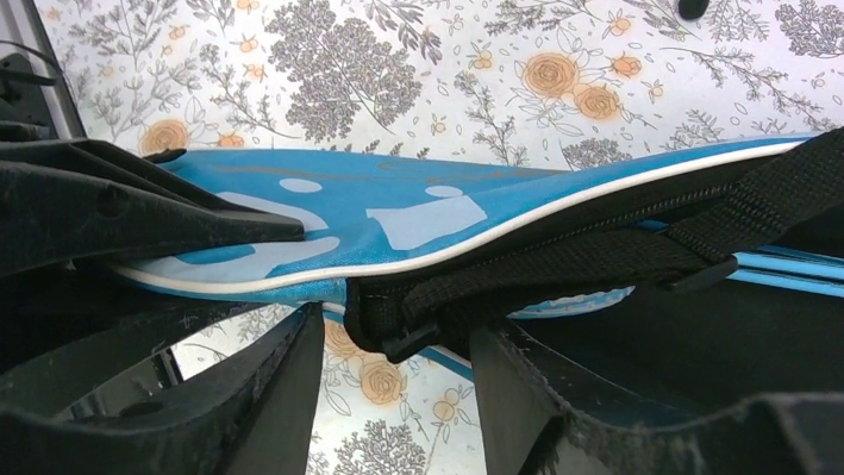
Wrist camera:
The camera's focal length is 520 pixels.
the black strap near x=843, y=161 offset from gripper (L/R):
Right: 9.2 centimeters.
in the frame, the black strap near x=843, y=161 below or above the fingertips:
Above.
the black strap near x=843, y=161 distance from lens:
10.4 centimeters.
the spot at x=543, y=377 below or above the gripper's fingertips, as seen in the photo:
Below.
